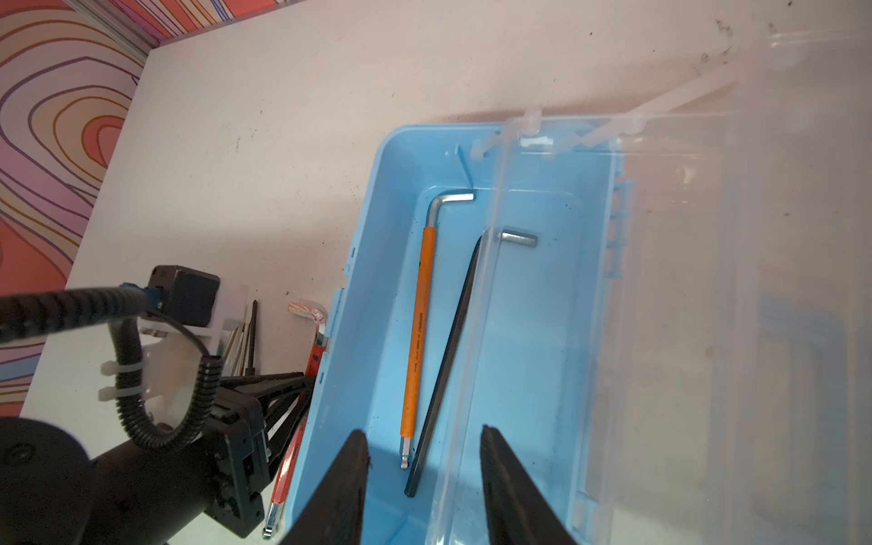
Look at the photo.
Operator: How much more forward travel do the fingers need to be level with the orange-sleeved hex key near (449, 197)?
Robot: 20.4 centimetres
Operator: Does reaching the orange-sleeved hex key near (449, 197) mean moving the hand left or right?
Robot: right
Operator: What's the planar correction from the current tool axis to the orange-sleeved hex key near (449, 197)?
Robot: right 3.0 centimetres, up 2.1 centimetres
